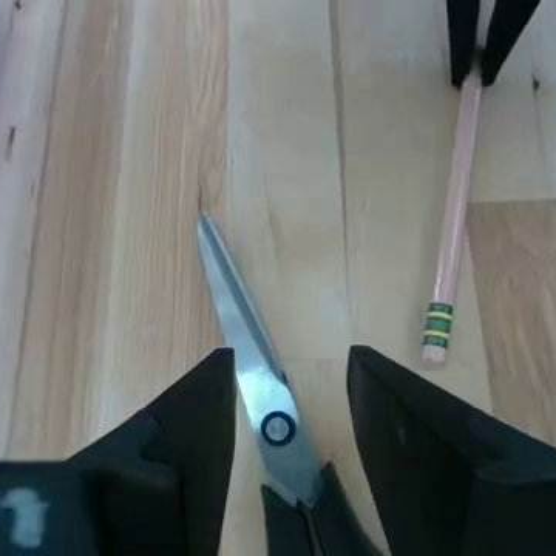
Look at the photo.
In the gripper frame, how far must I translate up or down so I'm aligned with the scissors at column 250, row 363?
down: 29 millimetres
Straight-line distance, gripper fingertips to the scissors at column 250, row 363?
62 millimetres
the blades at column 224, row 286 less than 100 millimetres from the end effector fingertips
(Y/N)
Y
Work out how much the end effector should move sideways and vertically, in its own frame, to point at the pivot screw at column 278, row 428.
left: 1 millimetre / down: 44 millimetres
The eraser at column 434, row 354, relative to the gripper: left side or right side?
right
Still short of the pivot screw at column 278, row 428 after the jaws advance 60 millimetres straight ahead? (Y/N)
N
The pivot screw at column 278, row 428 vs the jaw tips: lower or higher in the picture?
lower
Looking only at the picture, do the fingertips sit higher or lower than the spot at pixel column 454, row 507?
higher
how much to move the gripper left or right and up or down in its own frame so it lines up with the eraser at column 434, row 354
right: 51 millimetres / down: 24 millimetres
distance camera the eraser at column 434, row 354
166 millimetres
